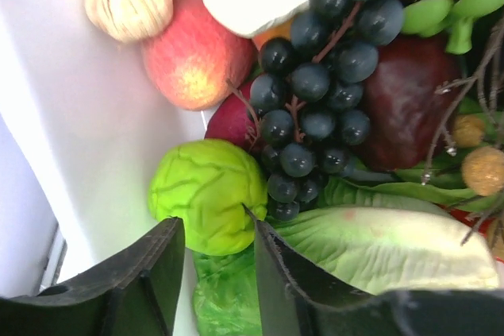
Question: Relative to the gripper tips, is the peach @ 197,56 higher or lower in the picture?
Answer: The peach @ 197,56 is higher in the picture.

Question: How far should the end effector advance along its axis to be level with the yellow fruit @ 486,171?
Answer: About 1 inch, forward only.

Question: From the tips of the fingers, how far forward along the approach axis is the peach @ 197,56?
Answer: Still 4 inches.

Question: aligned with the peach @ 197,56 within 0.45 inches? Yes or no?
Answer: No.

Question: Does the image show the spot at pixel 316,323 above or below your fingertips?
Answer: In the image, the spot at pixel 316,323 is below the fingertips.

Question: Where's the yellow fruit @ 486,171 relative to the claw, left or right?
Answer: Confirmed: right.

